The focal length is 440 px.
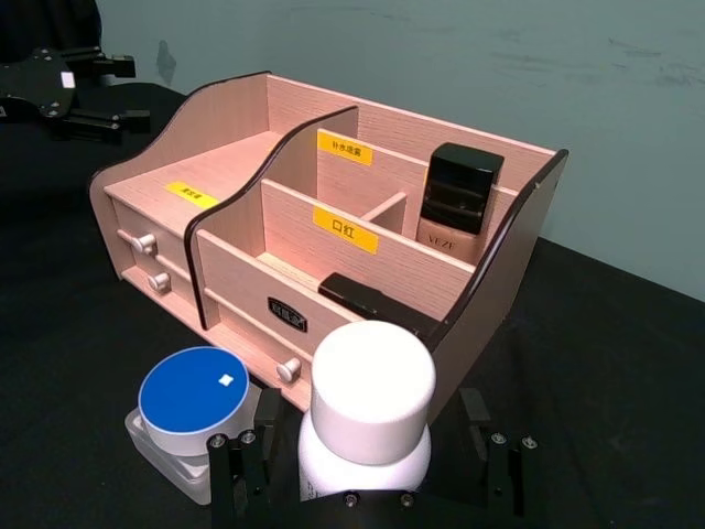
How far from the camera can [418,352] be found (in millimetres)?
122

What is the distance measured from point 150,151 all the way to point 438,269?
0.249 meters

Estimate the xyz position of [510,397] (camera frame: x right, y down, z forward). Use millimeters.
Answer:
(107, 88, 287)

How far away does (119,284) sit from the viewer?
1.183 feet

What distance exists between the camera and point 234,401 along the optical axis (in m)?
0.211

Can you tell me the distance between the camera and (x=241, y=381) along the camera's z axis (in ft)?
0.723

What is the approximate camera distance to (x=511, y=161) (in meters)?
0.298

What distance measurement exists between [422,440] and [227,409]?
0.115m

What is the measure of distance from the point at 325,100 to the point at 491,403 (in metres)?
0.274

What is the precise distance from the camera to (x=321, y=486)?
12.7 centimetres

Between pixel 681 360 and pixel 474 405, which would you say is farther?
pixel 681 360

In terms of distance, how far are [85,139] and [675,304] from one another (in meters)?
0.512

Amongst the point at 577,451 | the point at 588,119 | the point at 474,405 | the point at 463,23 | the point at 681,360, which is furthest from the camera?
the point at 463,23

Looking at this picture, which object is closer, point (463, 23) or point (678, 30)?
point (678, 30)

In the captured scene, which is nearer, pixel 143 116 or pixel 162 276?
pixel 162 276

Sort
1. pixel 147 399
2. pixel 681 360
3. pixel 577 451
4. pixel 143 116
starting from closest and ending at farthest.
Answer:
pixel 147 399 → pixel 577 451 → pixel 681 360 → pixel 143 116

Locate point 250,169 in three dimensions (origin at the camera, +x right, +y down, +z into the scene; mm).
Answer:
(-82, -80, 361)

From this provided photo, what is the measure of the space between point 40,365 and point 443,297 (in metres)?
0.271

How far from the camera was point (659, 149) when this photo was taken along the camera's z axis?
14.46 inches

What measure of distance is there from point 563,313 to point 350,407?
11.64 inches

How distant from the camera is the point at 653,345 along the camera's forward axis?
0.330 m

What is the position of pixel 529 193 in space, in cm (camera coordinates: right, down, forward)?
(9.5, -3.8, 22.9)

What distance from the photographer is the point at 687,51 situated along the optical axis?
33.0 cm
